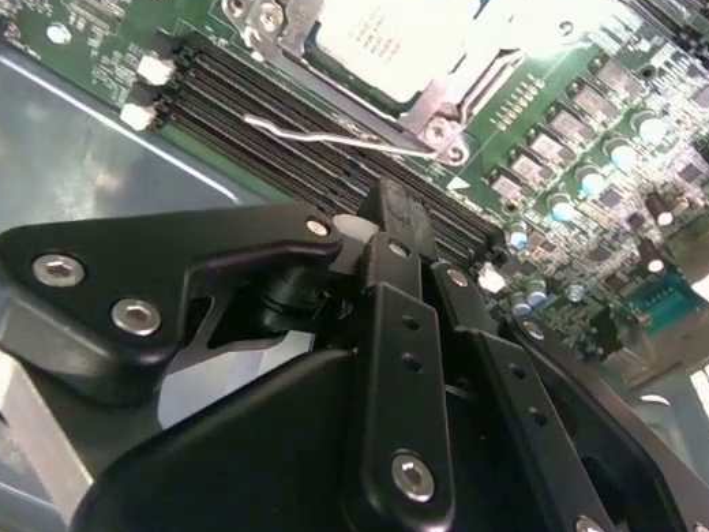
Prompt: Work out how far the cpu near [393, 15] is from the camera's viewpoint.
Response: 16.9 cm

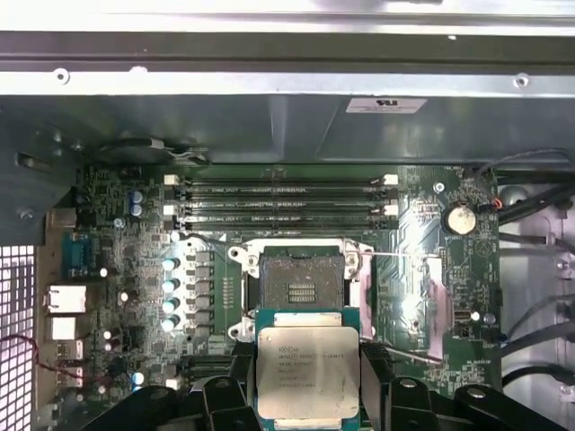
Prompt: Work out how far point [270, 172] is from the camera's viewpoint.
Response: 25.4 cm

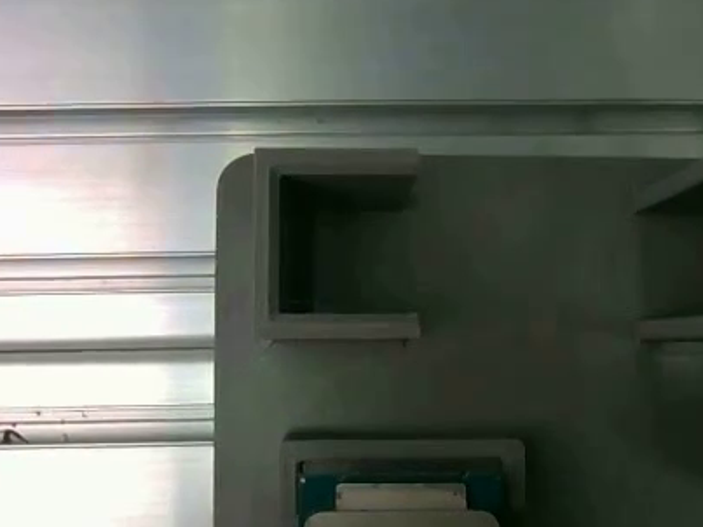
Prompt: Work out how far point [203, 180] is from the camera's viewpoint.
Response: 18.4 cm

